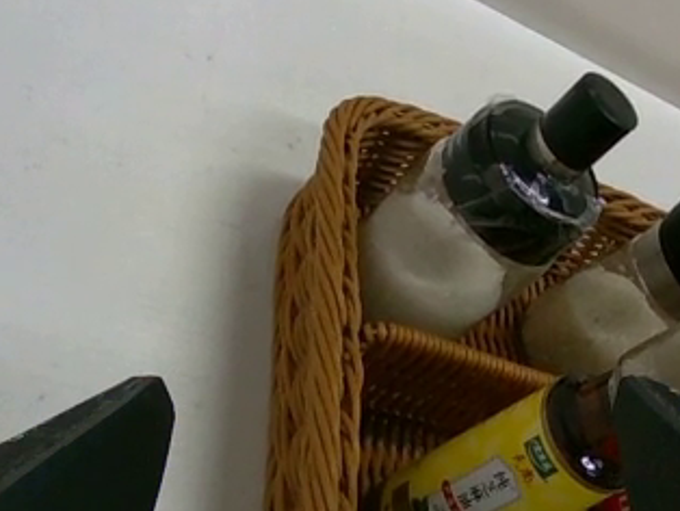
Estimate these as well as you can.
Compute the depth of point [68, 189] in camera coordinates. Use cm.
Somewhere near 34.2 centimeters.
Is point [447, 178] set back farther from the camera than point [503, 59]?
No
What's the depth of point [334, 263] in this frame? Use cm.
Maybe 30.1 centimeters.
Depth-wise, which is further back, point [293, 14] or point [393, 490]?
Probably point [293, 14].
